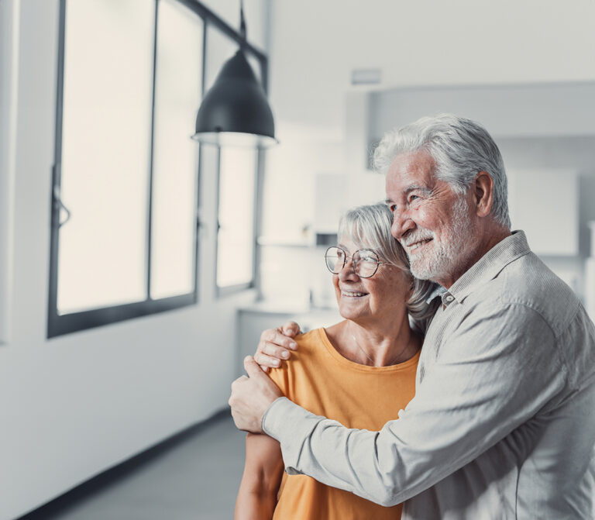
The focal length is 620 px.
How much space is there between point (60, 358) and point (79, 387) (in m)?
0.25

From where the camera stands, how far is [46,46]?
2891 mm

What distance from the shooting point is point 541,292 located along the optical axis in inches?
39.9

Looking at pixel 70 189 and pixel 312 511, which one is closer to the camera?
pixel 312 511

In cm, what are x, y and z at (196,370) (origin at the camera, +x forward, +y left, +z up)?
(460, 75, -83)

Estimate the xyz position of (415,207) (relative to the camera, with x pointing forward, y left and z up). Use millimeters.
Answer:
(1187, -228, 102)

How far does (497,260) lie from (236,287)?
4341mm

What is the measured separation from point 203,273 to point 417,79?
7.79 feet

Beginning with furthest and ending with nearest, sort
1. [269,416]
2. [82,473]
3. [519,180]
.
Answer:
[519,180] > [82,473] > [269,416]

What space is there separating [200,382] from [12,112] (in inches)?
101

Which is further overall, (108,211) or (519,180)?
(519,180)

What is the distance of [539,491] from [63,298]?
2.82 meters

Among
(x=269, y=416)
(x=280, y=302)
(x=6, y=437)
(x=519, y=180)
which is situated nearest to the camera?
(x=269, y=416)

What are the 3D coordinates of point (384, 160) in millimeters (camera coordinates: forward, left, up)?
(1264, -179, 204)

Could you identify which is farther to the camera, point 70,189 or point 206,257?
point 206,257

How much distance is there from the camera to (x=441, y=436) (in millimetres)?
981

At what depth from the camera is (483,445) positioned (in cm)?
99

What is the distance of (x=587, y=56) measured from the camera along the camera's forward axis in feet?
15.6

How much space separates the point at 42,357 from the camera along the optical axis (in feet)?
9.68

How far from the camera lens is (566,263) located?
16.0ft

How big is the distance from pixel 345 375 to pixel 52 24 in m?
2.39

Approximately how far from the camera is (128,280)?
396 centimetres

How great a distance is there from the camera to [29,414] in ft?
9.51
